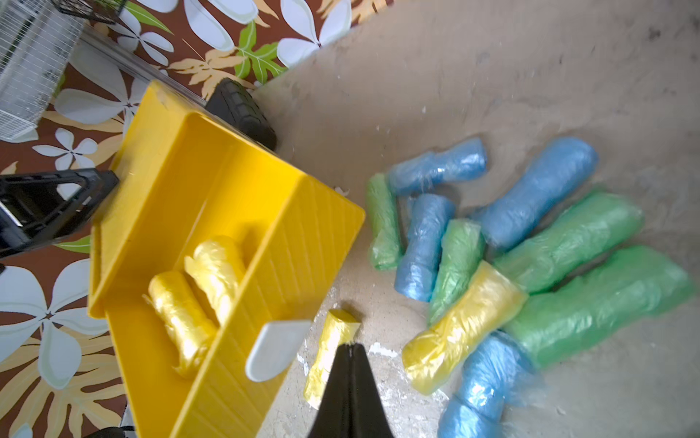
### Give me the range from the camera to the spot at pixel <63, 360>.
around 54 cm

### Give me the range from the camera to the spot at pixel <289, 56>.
around 60 cm

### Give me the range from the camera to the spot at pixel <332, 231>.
around 15 cm

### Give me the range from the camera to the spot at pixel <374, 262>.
around 28 cm

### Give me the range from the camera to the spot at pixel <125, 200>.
around 25 cm

